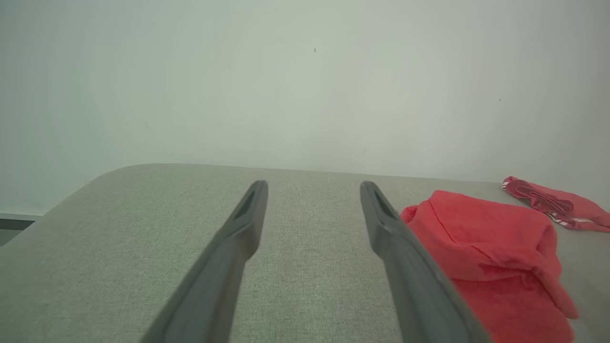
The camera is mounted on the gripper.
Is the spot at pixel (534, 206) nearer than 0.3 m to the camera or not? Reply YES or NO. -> NO
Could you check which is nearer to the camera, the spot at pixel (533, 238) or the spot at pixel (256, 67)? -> the spot at pixel (533, 238)
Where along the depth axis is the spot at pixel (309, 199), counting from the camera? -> 0.368 m
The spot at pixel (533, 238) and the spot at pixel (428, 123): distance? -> 0.532 m
